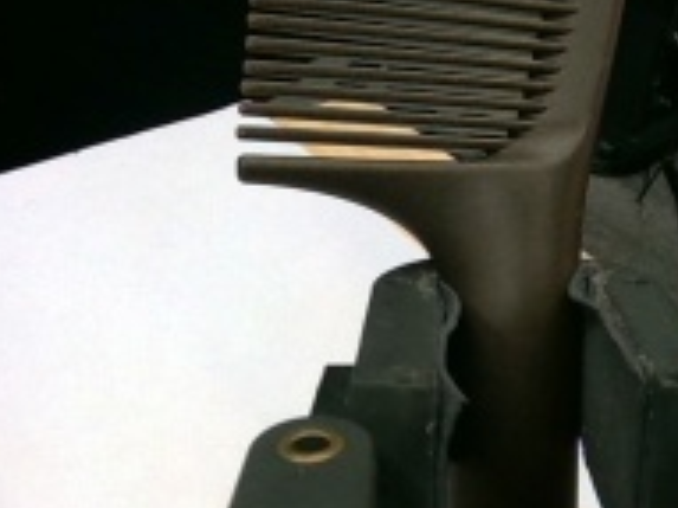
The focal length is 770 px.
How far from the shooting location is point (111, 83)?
2.575ft

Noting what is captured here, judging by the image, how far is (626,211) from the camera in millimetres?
1514

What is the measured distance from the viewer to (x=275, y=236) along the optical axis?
44.1cm

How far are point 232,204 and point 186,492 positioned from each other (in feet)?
0.622

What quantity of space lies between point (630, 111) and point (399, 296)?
160.1 centimetres

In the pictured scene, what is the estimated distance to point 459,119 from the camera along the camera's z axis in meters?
0.096

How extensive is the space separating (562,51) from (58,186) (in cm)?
42.3

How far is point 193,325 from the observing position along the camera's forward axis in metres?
0.391

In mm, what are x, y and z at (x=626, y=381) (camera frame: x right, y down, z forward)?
(30, 13, 76)

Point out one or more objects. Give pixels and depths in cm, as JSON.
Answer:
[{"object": "comb", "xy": [477, 83], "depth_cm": 9.6}]

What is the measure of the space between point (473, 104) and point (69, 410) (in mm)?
301

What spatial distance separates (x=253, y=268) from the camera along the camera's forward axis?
0.422m

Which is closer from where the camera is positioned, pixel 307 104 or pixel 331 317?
pixel 307 104

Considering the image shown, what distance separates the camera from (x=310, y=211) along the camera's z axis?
46.1cm

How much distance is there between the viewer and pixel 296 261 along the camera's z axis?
42.6 centimetres

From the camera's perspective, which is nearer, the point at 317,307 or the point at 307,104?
the point at 307,104

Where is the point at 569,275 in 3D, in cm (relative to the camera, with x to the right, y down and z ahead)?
(3.0, 0.3, 9.6)

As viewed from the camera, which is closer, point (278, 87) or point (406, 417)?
point (406, 417)
